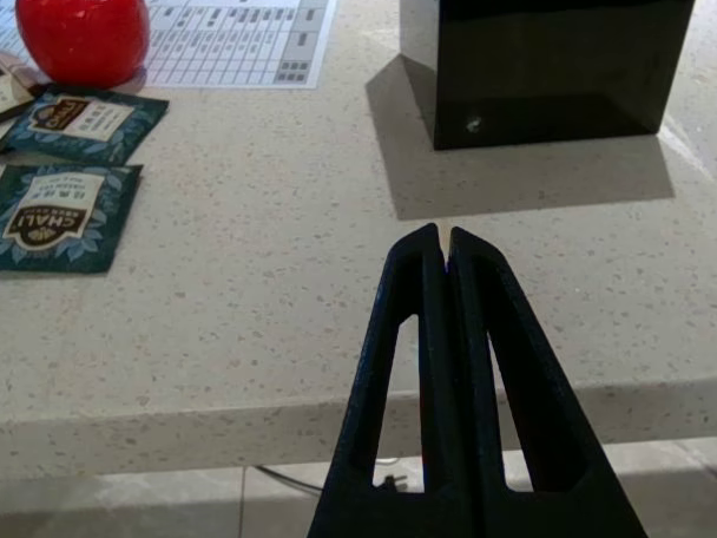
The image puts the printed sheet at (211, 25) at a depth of 57.8 cm.
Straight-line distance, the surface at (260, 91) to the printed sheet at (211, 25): 11.4 cm.
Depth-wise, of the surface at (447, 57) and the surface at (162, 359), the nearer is the surface at (162, 359).
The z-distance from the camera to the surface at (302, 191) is 41.1 cm.
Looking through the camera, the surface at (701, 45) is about 53.2 cm away.
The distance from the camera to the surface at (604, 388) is 30.3 cm.
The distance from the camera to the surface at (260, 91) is 49.8 cm.
